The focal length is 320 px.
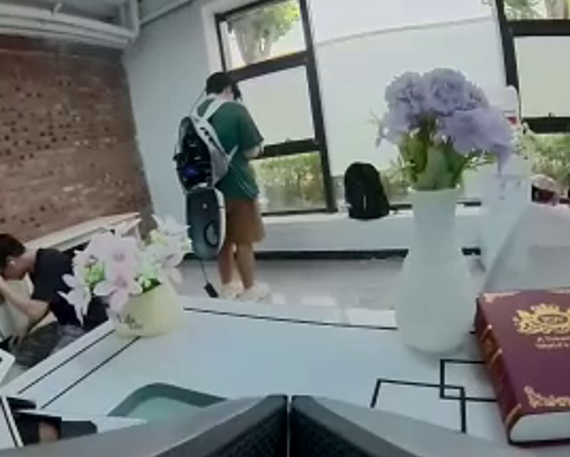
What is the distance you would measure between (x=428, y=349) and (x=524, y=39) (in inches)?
122.65

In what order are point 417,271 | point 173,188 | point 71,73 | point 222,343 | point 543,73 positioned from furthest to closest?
point 173,188
point 71,73
point 543,73
point 222,343
point 417,271

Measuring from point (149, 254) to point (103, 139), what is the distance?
3319mm

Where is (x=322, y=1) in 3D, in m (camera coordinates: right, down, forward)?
(0.336, -2.162, 2.692)

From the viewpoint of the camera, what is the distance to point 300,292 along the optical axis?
2.48 meters

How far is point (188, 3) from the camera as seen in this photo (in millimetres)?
2899

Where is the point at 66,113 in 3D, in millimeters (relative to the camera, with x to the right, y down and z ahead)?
(-2132, -1140, 2740)

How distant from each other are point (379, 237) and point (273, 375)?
8.370 ft

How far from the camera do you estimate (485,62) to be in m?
2.31

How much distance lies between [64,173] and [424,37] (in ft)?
11.50

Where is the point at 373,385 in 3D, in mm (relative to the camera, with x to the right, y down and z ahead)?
(102, 182, 338)

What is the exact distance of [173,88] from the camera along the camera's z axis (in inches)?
127.41

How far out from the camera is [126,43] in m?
3.16

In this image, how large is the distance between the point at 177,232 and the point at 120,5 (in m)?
3.74

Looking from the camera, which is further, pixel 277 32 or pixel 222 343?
pixel 277 32

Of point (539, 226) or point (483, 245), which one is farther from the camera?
point (483, 245)

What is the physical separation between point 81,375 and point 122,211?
332.0 cm

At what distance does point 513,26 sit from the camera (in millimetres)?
2118

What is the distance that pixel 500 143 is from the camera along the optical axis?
0.26 metres

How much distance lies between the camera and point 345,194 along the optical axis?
2.85m

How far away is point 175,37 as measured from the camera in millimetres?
3059

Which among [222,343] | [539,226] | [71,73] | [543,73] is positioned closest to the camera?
[222,343]

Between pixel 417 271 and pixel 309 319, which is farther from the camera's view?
pixel 309 319
